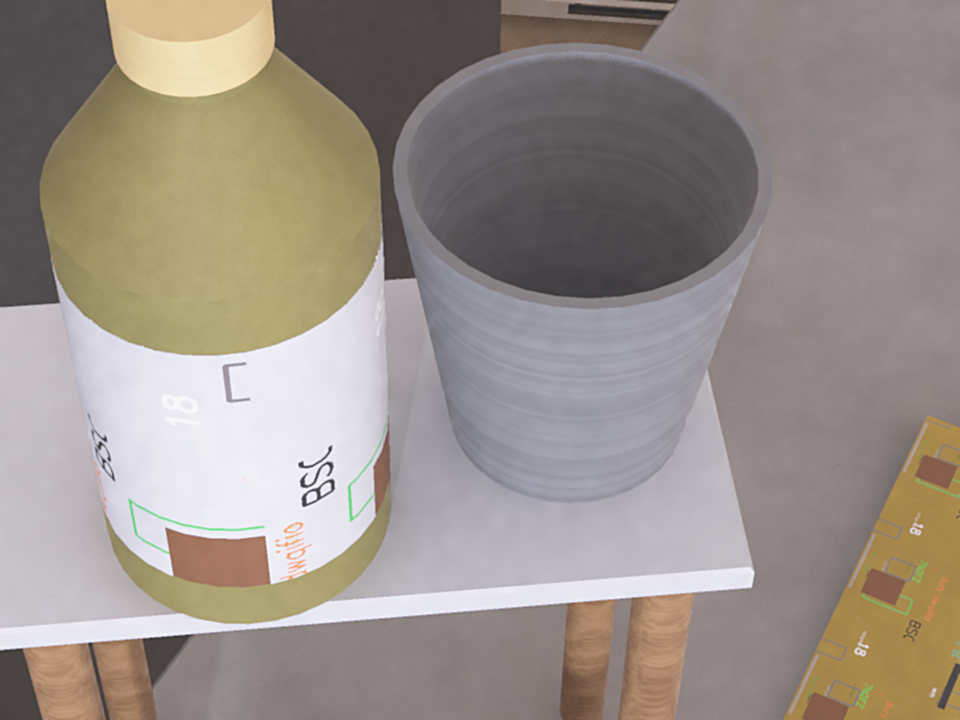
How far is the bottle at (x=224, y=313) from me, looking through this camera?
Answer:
0.407 metres
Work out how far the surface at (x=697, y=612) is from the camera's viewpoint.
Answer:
0.741 metres
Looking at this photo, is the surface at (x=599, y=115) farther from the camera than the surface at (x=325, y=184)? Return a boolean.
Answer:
True
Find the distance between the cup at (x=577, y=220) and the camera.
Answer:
0.523 metres
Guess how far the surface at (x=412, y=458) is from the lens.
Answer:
0.519 metres
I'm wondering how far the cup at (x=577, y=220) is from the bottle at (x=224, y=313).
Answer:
0.139 metres
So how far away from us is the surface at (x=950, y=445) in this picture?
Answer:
0.778 metres
